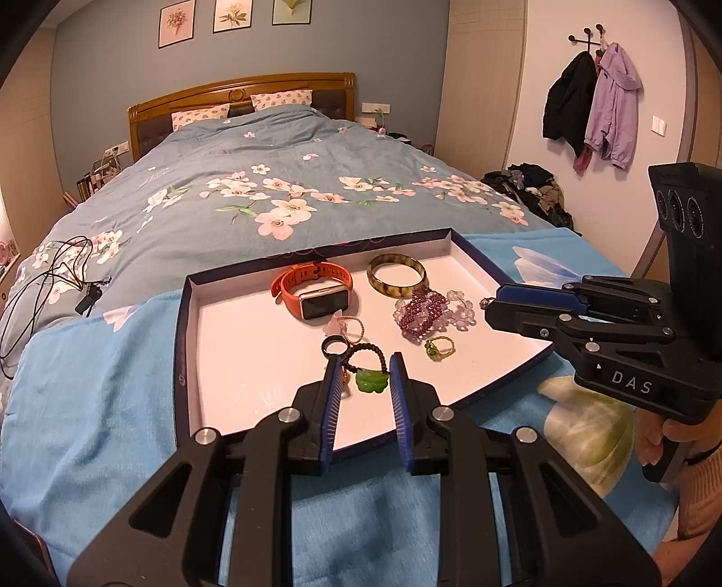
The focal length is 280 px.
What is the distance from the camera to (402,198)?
68.4 centimetres

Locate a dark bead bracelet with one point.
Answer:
(368, 357)

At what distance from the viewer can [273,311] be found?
0.239 meters

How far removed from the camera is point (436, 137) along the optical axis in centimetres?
232.0

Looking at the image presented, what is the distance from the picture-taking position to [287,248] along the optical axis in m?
0.440

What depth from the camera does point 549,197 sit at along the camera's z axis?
130.2 centimetres

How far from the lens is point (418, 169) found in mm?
955

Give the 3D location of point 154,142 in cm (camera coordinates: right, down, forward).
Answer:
(-155.3, -109.9, 138.3)

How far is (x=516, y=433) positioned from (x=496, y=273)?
0.756ft

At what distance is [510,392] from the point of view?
189 mm

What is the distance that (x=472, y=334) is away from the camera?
0.234 m

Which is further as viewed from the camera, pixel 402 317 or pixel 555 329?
pixel 402 317

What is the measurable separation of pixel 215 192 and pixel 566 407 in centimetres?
69.8

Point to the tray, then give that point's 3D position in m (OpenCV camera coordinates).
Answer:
(189, 315), at (-0.151, 0.022, 0.207)

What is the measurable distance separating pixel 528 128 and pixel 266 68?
1923 millimetres

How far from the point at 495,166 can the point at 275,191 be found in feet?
6.002

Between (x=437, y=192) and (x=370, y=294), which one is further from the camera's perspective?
(x=437, y=192)

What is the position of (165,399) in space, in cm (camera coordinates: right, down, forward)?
(-15.0, 8.2, 15.8)

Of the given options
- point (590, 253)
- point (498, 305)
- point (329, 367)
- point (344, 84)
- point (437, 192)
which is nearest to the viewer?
point (329, 367)
